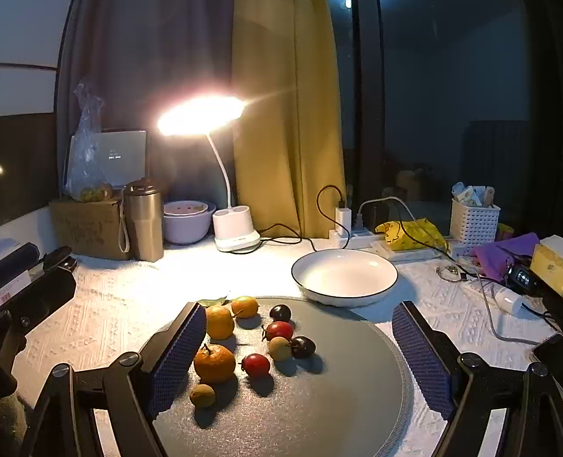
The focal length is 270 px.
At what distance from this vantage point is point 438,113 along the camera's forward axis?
1.974 feet

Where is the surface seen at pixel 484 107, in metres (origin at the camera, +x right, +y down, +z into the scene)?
(0.616, -0.378, 0.586)

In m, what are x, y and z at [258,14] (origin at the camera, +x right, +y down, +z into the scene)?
(-0.058, -0.457, 0.437)

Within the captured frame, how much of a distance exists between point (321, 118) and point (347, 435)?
0.557 metres

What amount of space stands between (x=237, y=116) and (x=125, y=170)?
1.162ft

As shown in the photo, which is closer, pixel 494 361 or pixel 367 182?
pixel 494 361

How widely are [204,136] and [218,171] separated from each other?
11.7cm

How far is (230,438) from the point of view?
180 mm

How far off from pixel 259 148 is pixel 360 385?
20.17 inches

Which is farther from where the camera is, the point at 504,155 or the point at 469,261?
the point at 504,155

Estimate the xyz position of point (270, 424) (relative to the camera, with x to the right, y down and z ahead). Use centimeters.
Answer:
(-1.3, 17.8, 19.6)

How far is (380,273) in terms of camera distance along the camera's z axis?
1.455ft

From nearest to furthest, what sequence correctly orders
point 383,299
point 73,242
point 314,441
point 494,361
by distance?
point 314,441 → point 494,361 → point 383,299 → point 73,242

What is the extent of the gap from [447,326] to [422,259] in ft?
0.746

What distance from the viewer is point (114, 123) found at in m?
0.591

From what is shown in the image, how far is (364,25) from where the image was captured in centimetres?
52.3

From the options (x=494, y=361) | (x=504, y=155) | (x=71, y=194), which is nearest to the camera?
(x=494, y=361)

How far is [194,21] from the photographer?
51.3 cm

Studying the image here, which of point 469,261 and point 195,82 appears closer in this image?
point 469,261

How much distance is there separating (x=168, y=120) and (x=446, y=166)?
714 millimetres

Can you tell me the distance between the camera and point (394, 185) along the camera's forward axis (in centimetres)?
67.0

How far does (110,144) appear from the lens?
0.583 meters

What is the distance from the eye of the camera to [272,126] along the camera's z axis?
55.4 centimetres
